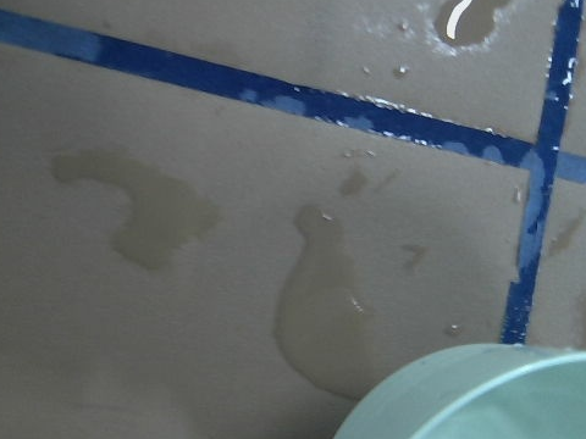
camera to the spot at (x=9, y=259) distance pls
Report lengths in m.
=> 0.172
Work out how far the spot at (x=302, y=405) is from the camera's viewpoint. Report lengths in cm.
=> 19.1
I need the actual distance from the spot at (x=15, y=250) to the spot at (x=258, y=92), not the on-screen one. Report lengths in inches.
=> 3.6
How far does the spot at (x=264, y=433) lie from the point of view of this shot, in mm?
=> 188
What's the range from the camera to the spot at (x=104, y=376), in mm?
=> 178
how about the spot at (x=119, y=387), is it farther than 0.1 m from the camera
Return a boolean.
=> true
